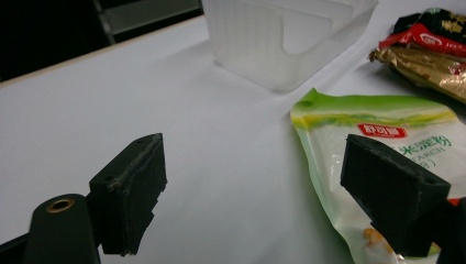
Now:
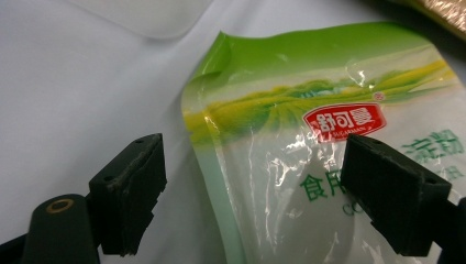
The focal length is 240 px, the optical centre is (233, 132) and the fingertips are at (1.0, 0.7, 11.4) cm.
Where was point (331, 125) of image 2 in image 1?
[372, 130]
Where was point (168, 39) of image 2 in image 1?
[284, 90]
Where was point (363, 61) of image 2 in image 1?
[398, 109]
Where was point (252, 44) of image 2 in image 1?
[330, 96]
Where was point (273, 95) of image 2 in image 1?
[339, 115]
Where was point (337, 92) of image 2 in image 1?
[378, 120]
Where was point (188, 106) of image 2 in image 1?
[293, 115]
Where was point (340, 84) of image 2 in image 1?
[380, 117]
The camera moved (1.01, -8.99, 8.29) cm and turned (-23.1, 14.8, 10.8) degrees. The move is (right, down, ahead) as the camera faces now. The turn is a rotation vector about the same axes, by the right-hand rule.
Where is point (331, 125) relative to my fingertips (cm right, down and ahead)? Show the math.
Same point in image 1: (372, 130)
Lens distortion: small
With the camera's turn undone = (372, 130) rotated by (23.1, -14.8, -10.8) degrees = (296, 12)
Disparity in y = 12 - 125 = -113 px
Pixels from centre = 12 - 132 = -120 px
Depth = (focal length · move down - pixels from centre · move ahead) / disparity = (240 · (-8.99) - (-120) · 8.29) / (-113) = (-2157.6 - (-994.8)) / (-113) = -1162.8 / (-113) = 10.3 cm
Right of the camera = (x - centre x) · depth / focal length = (331 - 233) · 10.3 / 240 = 4.2 cm
Down from the camera = (y - centre y) · depth / focal length = (125 - 132) · 10.3 / 240 = -0.3 cm
From the fingertips = (right, down, depth) - fingertips = (4.2, -0.3, 10.3) - (1.0, 0.7, 11.4) = (3.2, -1.0, -1.1) cm
Would the fingertips close on that exact spot? maybe
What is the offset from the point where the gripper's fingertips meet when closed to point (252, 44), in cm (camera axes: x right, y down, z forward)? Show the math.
Same point in image 1: (330, 96)
Lens distortion: small
With the camera's turn undone = (330, 96) rotated by (23.1, -14.8, -10.8) degrees = (254, -24)
Disparity in y = -24 - 44 = -68 px
Pixels from centre = -24 - 132 = -156 px
Depth = (focal length · move down - pixels from centre · move ahead) / disparity = (240 · (-8.99) - (-156) · 8.29) / (-68) = (-2157.6 - (-1293.24)) / (-68) = -864.36 / (-68) = 12.7 cm
Right of the camera = (x - centre x) · depth / focal length = (252 - 233) · 12.7 / 240 = 1.0 cm
Down from the camera = (y - centre y) · depth / focal length = (44 - 132) · 12.7 / 240 = -4.7 cm
From the fingertips = (right, down, depth) - fingertips = (1.0, -4.7, 12.7) - (1.0, 0.7, 11.4) = (0.0, -5.4, 1.3) cm
Would the fingertips close on that exact spot? no
